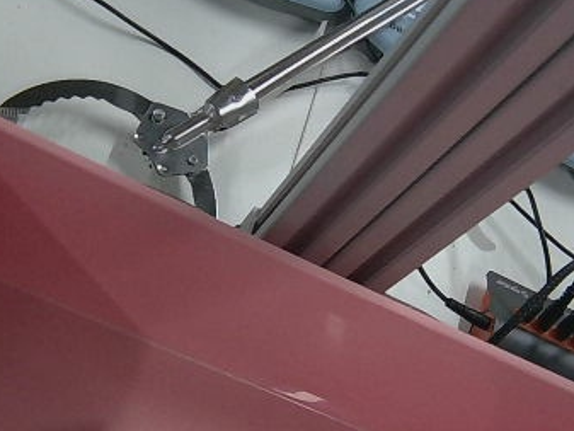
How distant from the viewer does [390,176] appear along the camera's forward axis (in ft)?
0.92

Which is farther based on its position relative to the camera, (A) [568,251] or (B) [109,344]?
(A) [568,251]

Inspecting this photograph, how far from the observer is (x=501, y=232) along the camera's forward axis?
2.010ft

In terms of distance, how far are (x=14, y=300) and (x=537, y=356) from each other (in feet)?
1.15

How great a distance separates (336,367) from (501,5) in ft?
0.54

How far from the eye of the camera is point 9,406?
309 mm

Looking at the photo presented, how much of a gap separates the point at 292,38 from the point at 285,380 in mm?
344

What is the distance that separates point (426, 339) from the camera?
29.3cm

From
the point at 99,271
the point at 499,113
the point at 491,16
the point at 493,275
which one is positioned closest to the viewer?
the point at 491,16

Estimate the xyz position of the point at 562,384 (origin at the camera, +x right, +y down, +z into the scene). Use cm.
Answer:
(10.4, 6.4, 29.8)

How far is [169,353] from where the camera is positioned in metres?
0.35

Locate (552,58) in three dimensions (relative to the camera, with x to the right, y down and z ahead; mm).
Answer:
(74, -44, 225)

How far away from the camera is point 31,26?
0.53 meters

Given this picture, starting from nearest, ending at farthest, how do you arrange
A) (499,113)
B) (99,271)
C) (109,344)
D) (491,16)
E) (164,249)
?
(491,16) → (499,113) → (164,249) → (99,271) → (109,344)

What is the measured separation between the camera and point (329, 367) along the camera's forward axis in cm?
32.7

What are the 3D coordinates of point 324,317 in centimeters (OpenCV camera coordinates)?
(1.4, 3.9, 29.7)

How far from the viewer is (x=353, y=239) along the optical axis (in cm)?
32.3

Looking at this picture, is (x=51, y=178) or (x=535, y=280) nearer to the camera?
(x=51, y=178)

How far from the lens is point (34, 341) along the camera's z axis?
1.065 feet

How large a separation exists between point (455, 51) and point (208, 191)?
28.9 centimetres

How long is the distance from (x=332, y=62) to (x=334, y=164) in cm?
35.0

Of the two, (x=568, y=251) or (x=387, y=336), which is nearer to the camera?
(x=387, y=336)

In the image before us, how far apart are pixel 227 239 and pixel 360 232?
2.67 inches
